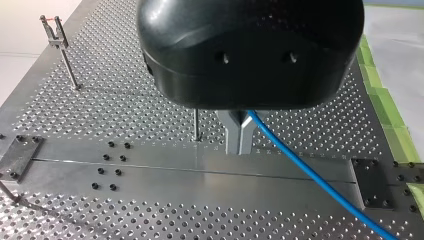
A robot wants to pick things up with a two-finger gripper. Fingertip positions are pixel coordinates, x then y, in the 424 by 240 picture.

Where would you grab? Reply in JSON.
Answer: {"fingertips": [[40, 30], [67, 27]]}

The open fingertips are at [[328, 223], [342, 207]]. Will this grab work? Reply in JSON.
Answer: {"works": true}

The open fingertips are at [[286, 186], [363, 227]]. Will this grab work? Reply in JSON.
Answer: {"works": true}

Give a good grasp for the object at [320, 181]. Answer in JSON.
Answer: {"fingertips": [[313, 215], [329, 197]]}

